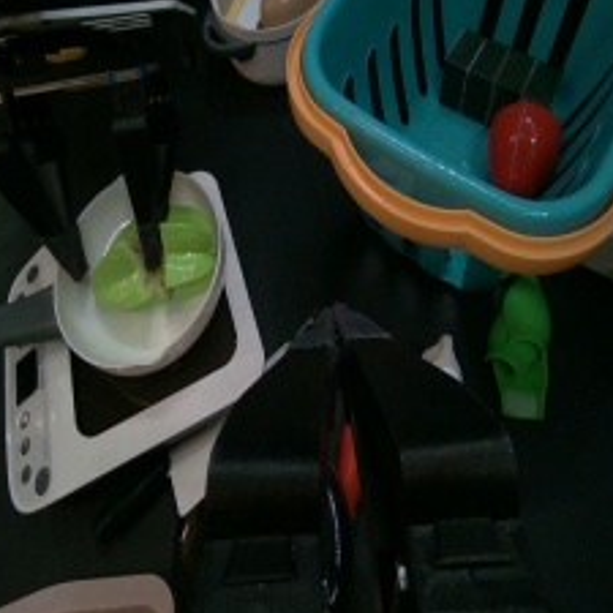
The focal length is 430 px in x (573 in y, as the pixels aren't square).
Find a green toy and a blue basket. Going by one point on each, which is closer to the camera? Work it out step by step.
Green toy: pixel (519, 339), depth ≈ 28.6 cm
Blue basket: pixel (377, 162), depth ≈ 24.9 cm
Depths: 24.9 < 28.6
Closer to the camera: blue basket
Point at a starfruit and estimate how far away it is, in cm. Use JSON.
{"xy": [189, 268], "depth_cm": 30.5}
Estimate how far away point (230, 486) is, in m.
0.07
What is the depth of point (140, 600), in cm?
25.4
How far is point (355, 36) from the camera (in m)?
0.32
